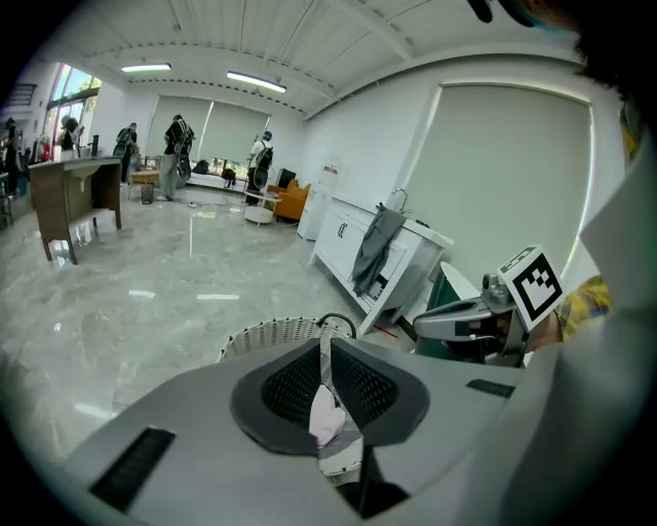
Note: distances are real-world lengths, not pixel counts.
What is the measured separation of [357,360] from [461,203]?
1.526 metres

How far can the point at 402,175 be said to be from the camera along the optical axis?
1.369 m

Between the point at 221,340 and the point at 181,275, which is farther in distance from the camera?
the point at 181,275

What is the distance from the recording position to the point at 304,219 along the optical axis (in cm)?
240.7

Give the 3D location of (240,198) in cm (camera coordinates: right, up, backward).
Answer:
(-221.7, 171.9, -358.8)

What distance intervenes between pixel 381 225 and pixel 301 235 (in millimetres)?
1748

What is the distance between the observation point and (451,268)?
0.756 metres

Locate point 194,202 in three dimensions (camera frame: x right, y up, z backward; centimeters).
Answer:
(-240.1, 113.1, -223.6)

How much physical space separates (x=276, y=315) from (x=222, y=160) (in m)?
5.012

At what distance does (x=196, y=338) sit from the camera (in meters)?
0.591

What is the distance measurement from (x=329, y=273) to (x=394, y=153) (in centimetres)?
148.9

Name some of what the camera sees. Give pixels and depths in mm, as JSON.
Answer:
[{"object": "basket", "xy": [269, 338], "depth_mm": 434}]

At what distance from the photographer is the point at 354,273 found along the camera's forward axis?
98.6 cm

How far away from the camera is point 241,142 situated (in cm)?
346.7

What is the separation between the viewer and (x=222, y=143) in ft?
10.667

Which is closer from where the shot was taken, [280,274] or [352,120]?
[280,274]

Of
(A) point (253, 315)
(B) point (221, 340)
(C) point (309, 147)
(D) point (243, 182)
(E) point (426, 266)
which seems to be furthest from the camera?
(D) point (243, 182)

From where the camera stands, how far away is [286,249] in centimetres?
186.3
